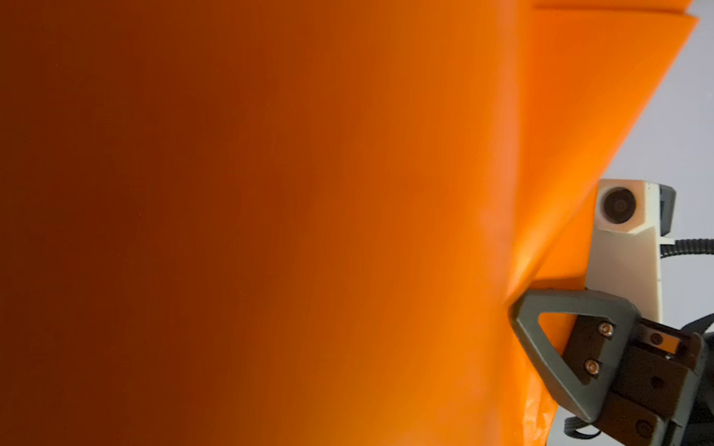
The picture puts the spot at pixel (611, 336) at a depth of 19 centimetres.
How much farther the spot at pixel (682, 115) is than the spot at pixel (558, 309) from the camera: 34 centimetres.
Taking depth into account, the spot at pixel (682, 115) and the spot at pixel (611, 336) are 56 centimetres apart.
From the lens, the spot at pixel (702, 113) is about 51 centimetres away.
From the spot at pixel (681, 217) to the spot at pixel (702, 113) it is 16 centimetres.
